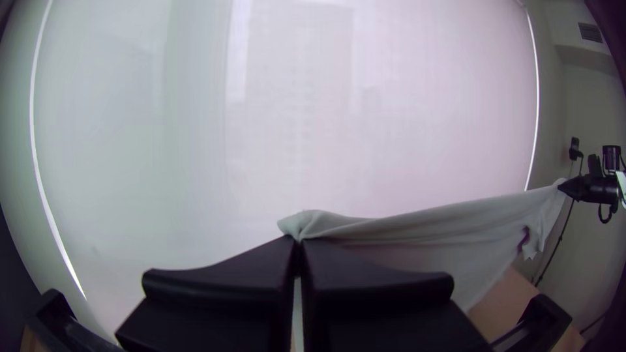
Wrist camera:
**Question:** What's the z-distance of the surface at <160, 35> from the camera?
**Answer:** 29.5 cm.

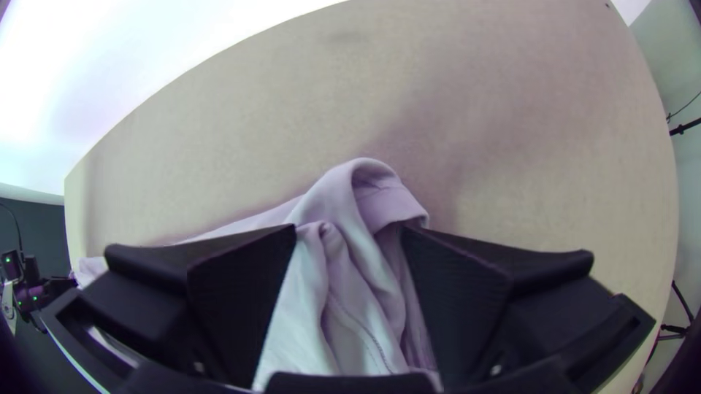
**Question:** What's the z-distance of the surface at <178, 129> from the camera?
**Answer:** 20.0 cm.

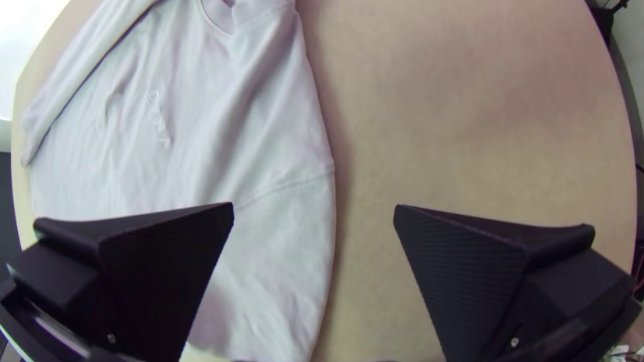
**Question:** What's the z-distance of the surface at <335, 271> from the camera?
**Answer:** 17.9 cm.

